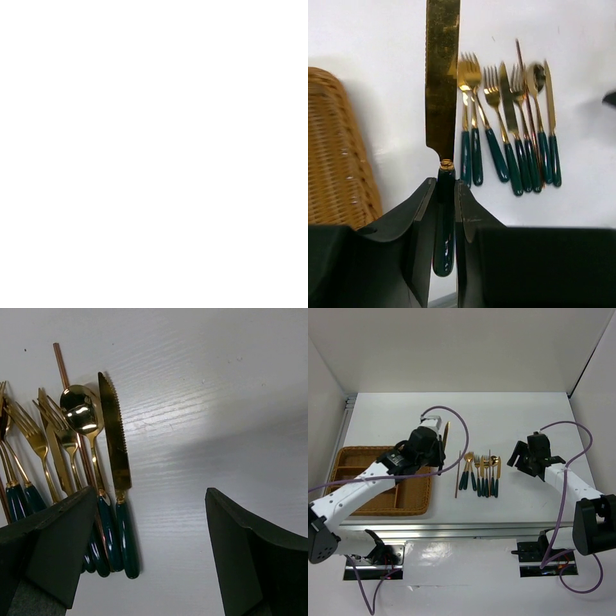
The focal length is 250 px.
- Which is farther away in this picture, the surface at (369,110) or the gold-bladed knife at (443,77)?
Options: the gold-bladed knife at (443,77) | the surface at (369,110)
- the surface at (369,110)
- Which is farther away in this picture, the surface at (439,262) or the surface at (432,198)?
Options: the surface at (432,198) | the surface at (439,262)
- the surface at (439,262)
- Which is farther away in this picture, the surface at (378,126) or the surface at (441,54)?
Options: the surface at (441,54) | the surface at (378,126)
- the surface at (378,126)
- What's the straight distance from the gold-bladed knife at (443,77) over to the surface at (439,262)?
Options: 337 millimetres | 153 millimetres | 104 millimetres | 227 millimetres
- 104 millimetres
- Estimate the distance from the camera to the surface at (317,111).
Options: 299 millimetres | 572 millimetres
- 299 millimetres
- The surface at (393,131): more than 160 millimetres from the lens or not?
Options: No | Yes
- Yes
